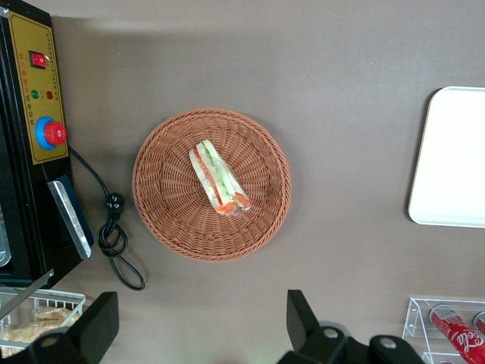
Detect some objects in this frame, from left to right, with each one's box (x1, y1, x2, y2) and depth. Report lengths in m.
white wire basket: [0, 287, 86, 357]; 0.685 m
black toaster oven: [0, 0, 93, 287]; 0.498 m
packaged bread: [2, 306, 80, 357]; 0.666 m
brown wicker basket: [133, 108, 291, 262]; 0.591 m
wrapped sandwich: [189, 140, 251, 216]; 0.481 m
white wire basket: [402, 297, 485, 364]; 0.658 m
white rectangular tray: [408, 86, 485, 228]; 0.573 m
red soda can: [430, 305, 485, 364]; 0.562 m

